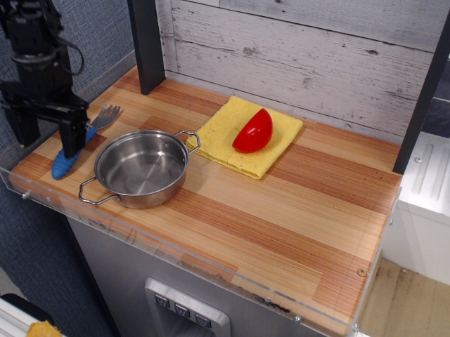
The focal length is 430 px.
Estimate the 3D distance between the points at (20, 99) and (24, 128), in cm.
3.2
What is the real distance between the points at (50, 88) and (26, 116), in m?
0.060
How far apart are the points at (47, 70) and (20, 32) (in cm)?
4.1
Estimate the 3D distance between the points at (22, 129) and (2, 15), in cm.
12.2
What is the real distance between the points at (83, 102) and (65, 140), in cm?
4.6
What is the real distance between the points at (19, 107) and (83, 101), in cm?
7.3
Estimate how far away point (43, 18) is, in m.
0.387
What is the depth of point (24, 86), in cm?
41.5
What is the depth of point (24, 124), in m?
0.456
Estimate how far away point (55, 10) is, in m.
0.397
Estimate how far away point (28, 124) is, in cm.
46.1
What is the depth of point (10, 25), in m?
0.374
